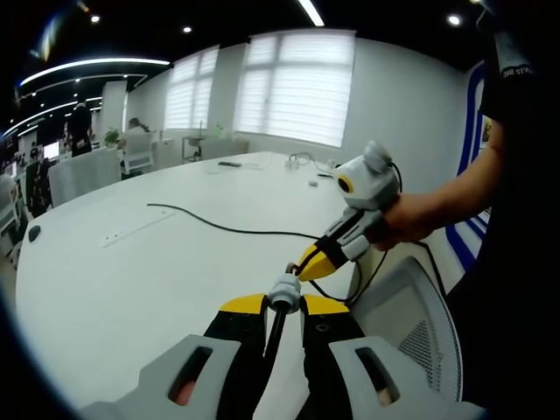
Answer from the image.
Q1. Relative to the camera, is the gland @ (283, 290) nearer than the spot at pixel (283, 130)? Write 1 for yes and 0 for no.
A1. 1

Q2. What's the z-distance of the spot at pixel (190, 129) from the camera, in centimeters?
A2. ~337.0 centimeters

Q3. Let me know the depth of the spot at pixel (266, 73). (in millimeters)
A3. ~2343 millimeters

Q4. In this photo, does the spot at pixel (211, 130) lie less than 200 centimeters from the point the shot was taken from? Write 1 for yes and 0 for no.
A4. 0

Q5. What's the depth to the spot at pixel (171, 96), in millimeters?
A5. ~3352 millimeters

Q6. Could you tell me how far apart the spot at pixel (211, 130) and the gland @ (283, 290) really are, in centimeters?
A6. ~368.8 centimeters

